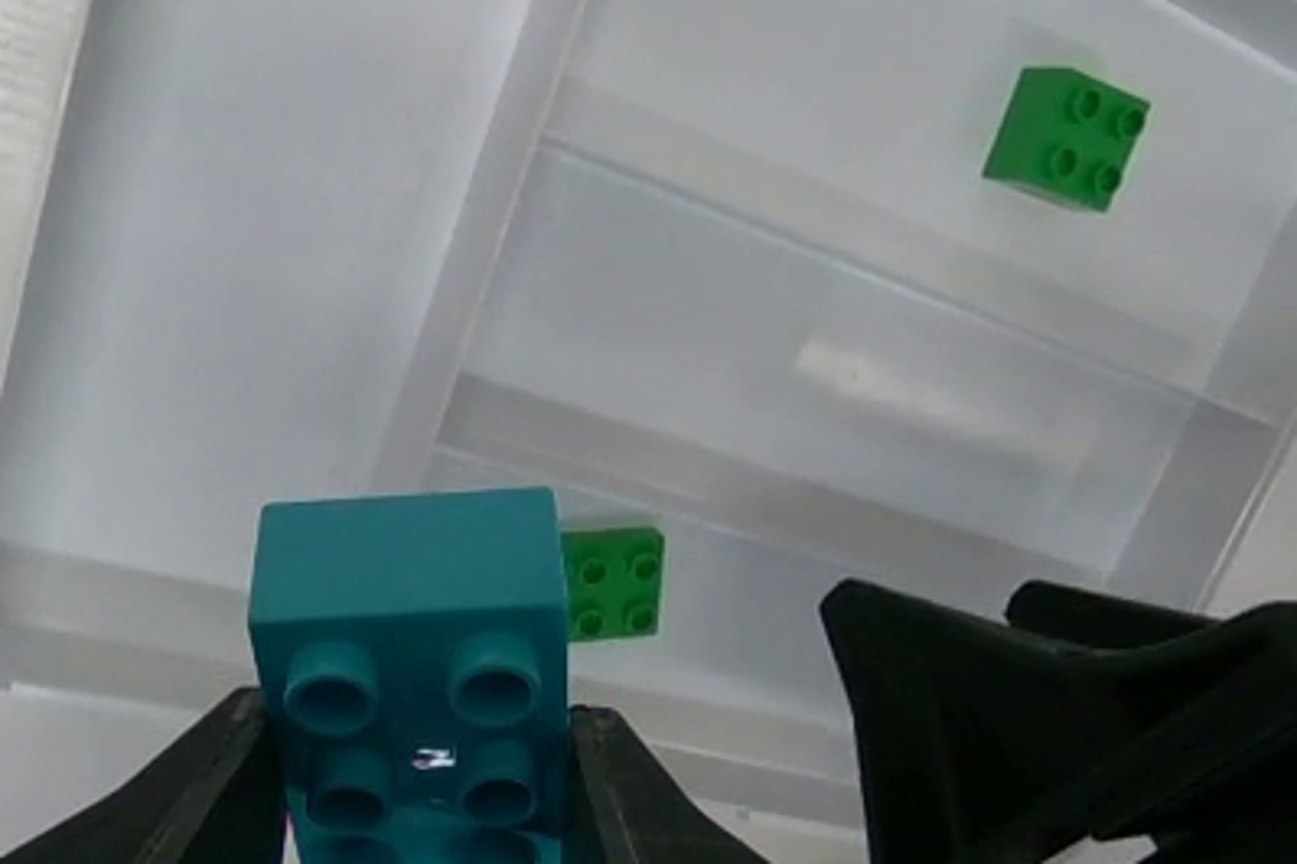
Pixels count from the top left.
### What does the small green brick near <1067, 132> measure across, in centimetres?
3.7 cm

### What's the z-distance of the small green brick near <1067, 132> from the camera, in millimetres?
353 mm

